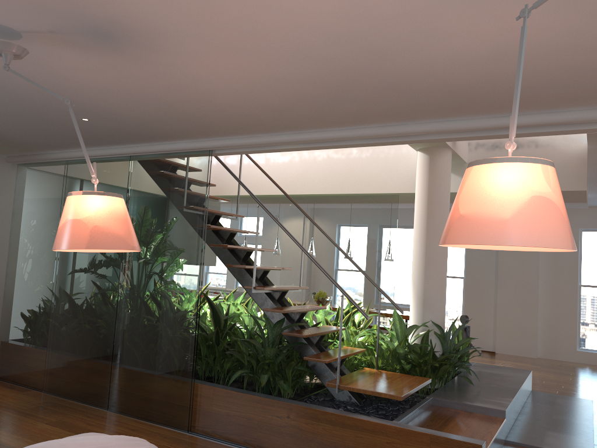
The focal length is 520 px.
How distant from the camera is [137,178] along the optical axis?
15.3 ft

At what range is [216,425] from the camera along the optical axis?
160 inches

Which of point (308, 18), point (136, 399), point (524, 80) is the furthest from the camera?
point (136, 399)

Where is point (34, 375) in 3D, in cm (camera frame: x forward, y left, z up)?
(514, 263, -150)

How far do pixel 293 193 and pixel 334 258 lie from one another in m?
0.97

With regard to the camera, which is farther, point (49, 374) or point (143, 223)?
point (49, 374)

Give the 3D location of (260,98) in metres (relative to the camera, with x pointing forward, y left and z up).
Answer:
(3.05, 0.22, 0.74)

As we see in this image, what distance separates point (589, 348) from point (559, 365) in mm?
852

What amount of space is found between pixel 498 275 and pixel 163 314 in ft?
23.5

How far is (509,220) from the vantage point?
50.9 inches

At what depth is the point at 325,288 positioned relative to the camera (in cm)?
636

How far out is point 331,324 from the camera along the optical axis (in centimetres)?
548

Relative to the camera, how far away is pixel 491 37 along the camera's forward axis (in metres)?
2.09

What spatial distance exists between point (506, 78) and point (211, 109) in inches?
69.9

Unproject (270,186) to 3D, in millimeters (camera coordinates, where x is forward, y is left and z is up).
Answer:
(6731, 361, 482)

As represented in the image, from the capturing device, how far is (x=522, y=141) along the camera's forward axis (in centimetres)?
528

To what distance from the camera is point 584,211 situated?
30.0ft

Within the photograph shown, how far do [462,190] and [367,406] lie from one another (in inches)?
112

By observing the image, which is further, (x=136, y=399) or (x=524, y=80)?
(x=136, y=399)

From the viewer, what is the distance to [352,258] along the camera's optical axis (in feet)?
20.4

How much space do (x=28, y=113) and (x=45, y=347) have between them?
2.50 metres

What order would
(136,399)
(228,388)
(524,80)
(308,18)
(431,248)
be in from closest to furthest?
(308,18) → (524,80) → (228,388) → (136,399) → (431,248)

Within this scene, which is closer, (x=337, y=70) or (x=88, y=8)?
(x=88, y=8)
